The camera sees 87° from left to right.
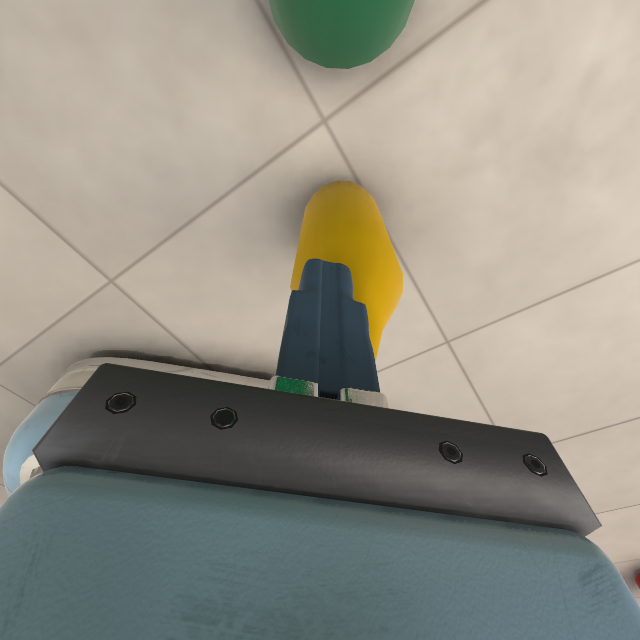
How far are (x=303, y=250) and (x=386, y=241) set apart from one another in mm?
56

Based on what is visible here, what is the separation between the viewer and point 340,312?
4.43 inches

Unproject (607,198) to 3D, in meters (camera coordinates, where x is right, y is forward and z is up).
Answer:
(0.284, 0.331, 0.120)

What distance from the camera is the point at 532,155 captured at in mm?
310

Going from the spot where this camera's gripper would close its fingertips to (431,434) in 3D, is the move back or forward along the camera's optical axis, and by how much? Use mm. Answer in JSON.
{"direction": "back", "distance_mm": 86}

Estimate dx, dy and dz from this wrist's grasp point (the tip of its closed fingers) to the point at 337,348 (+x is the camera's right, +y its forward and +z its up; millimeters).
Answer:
(4, -54, -23)

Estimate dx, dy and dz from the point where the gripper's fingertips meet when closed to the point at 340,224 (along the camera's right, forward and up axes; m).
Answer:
(0.012, 0.066, 0.048)

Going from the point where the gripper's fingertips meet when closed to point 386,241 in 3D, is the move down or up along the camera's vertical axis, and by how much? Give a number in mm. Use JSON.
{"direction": "up", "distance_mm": 38}

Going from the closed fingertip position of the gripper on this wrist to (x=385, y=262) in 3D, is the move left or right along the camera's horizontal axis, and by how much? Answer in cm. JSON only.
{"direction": "right", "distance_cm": 3.8}

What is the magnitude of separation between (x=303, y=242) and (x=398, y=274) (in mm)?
69

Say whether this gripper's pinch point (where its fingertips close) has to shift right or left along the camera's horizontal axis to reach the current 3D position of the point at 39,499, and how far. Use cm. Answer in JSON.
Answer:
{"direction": "left", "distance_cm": 3.8}

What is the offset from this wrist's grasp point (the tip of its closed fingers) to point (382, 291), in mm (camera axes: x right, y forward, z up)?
(35, 39, 2)

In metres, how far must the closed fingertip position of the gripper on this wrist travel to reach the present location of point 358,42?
0.166

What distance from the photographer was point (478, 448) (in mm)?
67

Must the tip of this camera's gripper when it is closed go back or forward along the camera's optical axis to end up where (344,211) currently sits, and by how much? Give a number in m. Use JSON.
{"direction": "forward", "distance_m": 0.088}

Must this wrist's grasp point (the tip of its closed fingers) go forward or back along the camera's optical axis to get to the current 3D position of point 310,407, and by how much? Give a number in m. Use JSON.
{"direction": "back", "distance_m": 0.087}

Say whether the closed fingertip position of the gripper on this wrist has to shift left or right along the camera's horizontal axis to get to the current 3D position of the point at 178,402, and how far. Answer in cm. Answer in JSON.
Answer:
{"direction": "left", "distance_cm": 2.7}

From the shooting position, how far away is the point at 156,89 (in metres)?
0.288

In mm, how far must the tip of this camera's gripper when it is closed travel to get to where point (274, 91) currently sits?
229

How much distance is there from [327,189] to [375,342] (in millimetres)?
184
